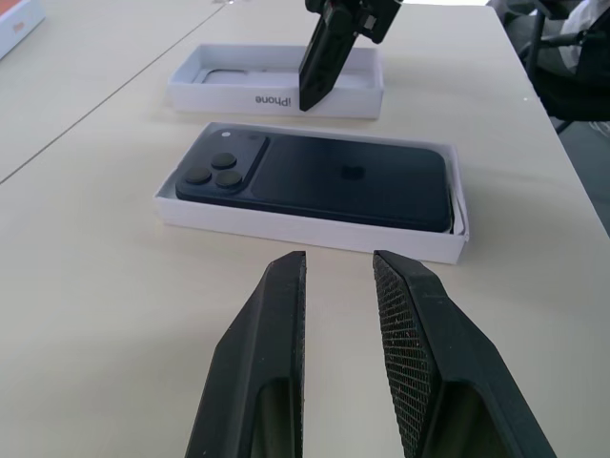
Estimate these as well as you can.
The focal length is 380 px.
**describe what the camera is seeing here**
A dark phone lies face down in a white box on a light tabletop, with two black gripper fingers in the foreground and another black gripper reaching over a second white box marked iPhone behind it.

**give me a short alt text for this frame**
Black gripper jaws in front of an open phone box on a pale table, with another gripper behind it.

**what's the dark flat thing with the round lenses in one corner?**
a smartphone, back side up

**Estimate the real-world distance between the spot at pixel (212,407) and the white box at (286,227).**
15.0 centimetres

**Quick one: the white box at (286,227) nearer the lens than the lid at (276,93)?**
Yes

